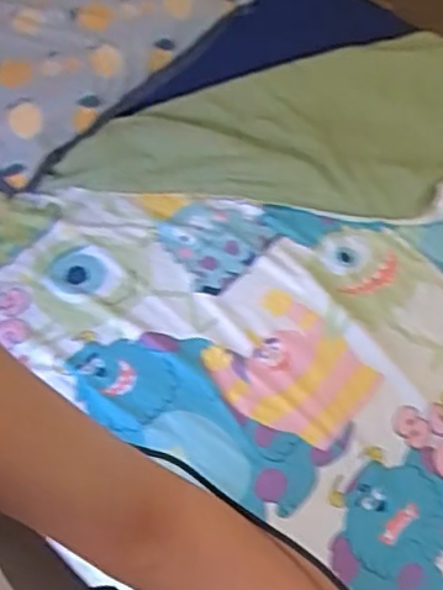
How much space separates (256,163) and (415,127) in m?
0.31

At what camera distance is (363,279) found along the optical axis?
1.36m

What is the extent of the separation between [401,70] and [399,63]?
0.076ft

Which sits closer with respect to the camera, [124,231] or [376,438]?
[376,438]

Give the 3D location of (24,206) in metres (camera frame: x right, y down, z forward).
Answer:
(-0.356, -0.154, 1.517)

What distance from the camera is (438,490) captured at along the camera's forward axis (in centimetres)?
111.9

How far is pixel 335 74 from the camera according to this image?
158.9 centimetres

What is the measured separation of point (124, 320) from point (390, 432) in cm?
49.0

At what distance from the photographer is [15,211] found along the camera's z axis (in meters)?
1.51

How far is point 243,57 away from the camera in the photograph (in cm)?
175.5

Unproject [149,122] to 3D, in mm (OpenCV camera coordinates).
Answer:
(-132, -324, 1591)

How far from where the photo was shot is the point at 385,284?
134.9cm

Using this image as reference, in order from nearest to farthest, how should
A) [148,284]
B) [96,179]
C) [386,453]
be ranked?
[386,453], [148,284], [96,179]

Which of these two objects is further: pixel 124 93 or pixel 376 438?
pixel 124 93

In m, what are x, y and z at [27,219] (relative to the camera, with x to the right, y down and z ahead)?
(-0.346, -0.131, 1.499)

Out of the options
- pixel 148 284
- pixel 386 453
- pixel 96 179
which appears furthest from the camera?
pixel 96 179

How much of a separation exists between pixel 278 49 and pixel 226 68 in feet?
0.38

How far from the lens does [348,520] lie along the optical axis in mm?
1113

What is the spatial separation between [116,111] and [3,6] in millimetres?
277

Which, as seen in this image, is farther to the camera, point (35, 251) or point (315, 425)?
point (35, 251)

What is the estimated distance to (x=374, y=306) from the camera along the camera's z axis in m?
1.33

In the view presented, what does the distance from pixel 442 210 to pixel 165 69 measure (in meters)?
0.66

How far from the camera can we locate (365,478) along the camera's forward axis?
1143 millimetres
